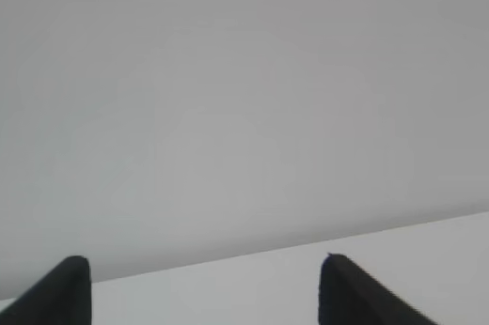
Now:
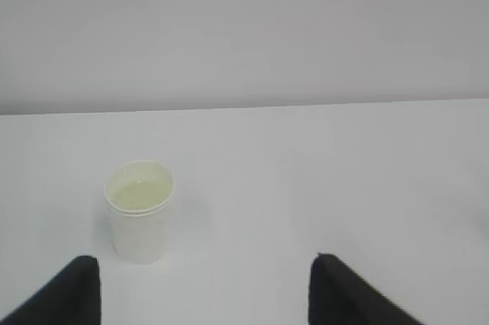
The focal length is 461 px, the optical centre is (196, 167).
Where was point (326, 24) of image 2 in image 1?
[389, 119]
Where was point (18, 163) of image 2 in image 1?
out of view
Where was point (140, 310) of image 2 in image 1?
out of view
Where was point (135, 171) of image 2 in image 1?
out of view
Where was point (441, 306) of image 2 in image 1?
out of view
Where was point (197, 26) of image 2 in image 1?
[216, 145]
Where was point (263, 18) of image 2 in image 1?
[304, 121]
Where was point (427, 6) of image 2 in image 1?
out of view
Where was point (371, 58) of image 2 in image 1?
[455, 155]
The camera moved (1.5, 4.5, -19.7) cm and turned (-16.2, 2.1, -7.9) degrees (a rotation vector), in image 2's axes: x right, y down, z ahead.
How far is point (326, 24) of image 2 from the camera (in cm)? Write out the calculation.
In image 1: (389, 119)
Lens distortion: small
Corrected for the turn = (389, 119) rotated by (16.2, -2.1, 7.9) degrees = (395, 10)
Parallax in x = 395 - 326 = 69 px
Pixels from centre = 395 - 196 = 199 px
Depth = (focal length × move right - pixels from centre × move ahead) / parallax = (461 × 1.5 - 199 × (-19.7)) / 69 = (691.5 - (-3920.3)) / 69 = 4611.8 / 69 = 66.8 cm
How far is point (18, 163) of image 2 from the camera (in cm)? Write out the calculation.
In image 1: out of view, so can't triangulate
Depth ≈ 55.5 cm
